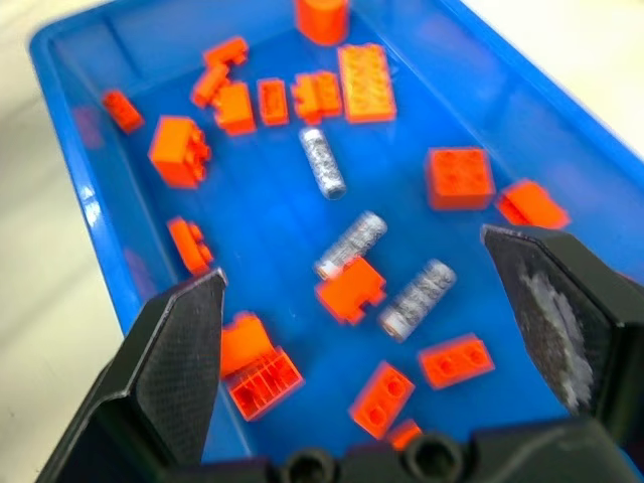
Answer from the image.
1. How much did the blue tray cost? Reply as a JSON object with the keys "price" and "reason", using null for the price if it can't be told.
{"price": null, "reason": "The photo does not show what the tray cost."}
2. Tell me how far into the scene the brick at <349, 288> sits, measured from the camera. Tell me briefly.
Roughly 19.8 cm from the viewpoint.
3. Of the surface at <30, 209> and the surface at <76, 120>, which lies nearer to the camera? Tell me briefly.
The surface at <76, 120>, I think.
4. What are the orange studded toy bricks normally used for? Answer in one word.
Building
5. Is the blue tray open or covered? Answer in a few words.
Open, with no lid
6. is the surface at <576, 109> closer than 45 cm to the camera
Yes.
